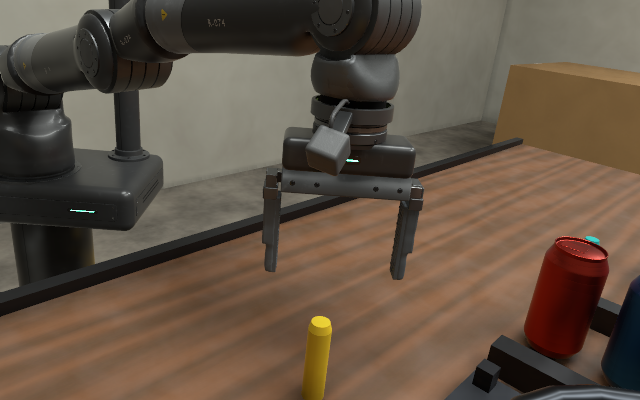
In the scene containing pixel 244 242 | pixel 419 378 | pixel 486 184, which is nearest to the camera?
pixel 419 378

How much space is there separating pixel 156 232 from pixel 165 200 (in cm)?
43.1

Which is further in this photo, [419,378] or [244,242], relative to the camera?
[244,242]

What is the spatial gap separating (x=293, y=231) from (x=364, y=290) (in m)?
0.176

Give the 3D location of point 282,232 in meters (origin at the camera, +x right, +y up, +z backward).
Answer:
(-0.055, -0.048, -0.746)

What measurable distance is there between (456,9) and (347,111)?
5.110 metres

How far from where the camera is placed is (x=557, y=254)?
1.647 feet

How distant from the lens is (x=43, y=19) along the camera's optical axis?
7.763 ft

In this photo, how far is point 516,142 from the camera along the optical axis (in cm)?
138.9

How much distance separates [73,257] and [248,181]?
7.651 ft

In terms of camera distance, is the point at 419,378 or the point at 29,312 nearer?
the point at 419,378

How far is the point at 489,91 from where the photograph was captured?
6069mm

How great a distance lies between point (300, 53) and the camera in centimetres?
44.3

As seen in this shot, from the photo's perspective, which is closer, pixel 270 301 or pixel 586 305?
pixel 586 305

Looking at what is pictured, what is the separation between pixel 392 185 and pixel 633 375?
0.292 metres

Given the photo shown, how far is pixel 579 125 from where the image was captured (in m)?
3.806

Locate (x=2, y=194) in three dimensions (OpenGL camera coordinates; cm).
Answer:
(-59.8, 1.0, -95.0)

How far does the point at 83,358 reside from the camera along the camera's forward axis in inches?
18.16

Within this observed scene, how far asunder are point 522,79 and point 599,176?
3.118 metres

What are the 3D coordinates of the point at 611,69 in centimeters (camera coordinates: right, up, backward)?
(268.8, 120.3, -465.1)

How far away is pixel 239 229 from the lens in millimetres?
712

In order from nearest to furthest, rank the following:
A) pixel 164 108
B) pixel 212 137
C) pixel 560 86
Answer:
pixel 164 108 → pixel 212 137 → pixel 560 86

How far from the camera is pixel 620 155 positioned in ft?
12.013
